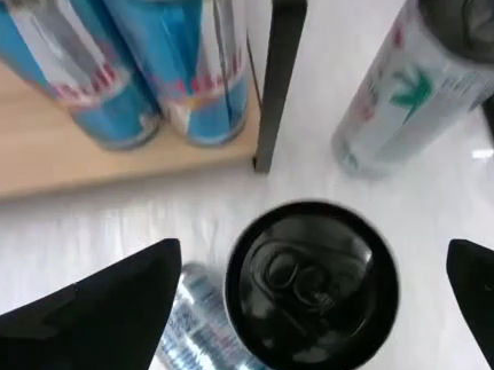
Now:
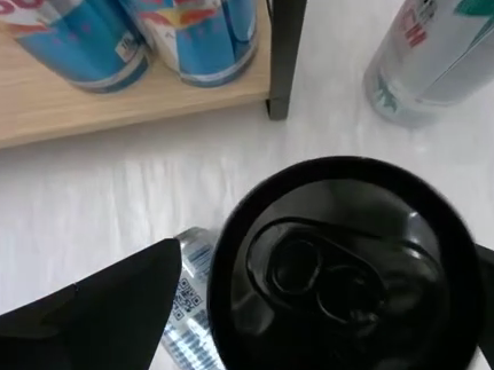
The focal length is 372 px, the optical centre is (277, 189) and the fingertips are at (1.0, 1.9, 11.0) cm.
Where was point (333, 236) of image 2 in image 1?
[305, 250]
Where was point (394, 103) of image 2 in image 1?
[356, 161]
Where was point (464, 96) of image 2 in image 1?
[407, 158]
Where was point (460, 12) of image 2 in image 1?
[393, 102]
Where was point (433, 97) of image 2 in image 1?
[385, 158]
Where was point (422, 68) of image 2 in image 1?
[373, 137]
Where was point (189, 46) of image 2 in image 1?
[198, 119]
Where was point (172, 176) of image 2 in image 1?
[172, 221]
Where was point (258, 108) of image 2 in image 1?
[246, 164]
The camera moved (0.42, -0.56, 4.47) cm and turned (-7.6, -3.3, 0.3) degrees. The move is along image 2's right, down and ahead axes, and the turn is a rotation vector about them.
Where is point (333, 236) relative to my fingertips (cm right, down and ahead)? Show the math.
Same point in image 1: (305, 250)
Lens distortion: small
Without the rotation = (305, 250) rotated by (7.6, 3.3, -0.3) degrees = (326, 200)
Parallax in y = 200 - 236 = -36 px
Pixels from centre = 200 - 189 = 11 px
Depth = (focal length * move down - pixels from centre * move ahead) / parallax = (372 * (-0.56) - 11 * 4.47) / (-36) = (-208.32 - 49.17) / (-36) = -257.49 / (-36) = 7.2 cm
Right of the camera = (x - centre x) * depth / focal length = (333 - 277) * 7.2 / 372 = 1.1 cm
Down from the camera = (y - centre y) * depth / focal length = (236 - 189) * 7.2 / 372 = 0.9 cm
Offset = (right, down, depth) - fingertips = (1.1, 0.9, 7.2) - (1.0, 1.9, 11.0) = (0.1, -1.0, -3.8) cm
Would closing now pinch that exact spot? no
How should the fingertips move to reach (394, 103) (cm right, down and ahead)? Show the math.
Same point in image 1: (356, 161)
Lens distortion: small
Without the rotation = (356, 161) rotated by (7.6, 3.3, -0.3) degrees = (380, 109)
Parallax in x = 380 - 394 = -14 px
Pixels from centre = 380 - 277 = 103 px
Depth = (focal length * move right - pixels from centre * move ahead) / parallax = (372 * 0.42 - 103 * 4.47) / (-14) = (156.24 - 460.41) / (-14) = -304.17 / (-14) = 21.7 cm
Right of the camera = (x - centre x) * depth / focal length = (394 - 277) * 21.7 / 372 = 6.8 cm
Down from the camera = (y - centre y) * depth / focal length = (103 - 189) * 21.7 / 372 = -5.0 cm
Offset = (right, down, depth) - fingertips = (6.8, -5.0, 21.7) - (1.0, 1.9, 11.0) = (5.8, -6.9, 10.7) cm
Would closing now pinch that exact spot? no
